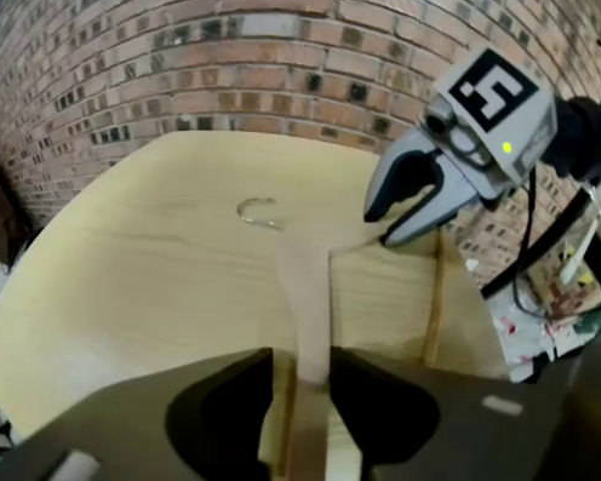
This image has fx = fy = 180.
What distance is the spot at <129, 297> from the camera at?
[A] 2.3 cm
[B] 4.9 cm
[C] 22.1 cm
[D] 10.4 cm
D
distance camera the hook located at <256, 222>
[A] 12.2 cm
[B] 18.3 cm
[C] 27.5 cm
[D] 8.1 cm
B
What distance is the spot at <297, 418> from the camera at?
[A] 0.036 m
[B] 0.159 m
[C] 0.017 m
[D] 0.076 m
D
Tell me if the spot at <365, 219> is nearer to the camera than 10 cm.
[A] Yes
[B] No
B
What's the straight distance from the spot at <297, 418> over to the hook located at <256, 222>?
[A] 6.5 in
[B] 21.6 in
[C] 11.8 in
A
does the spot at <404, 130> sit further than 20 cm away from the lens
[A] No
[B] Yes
B
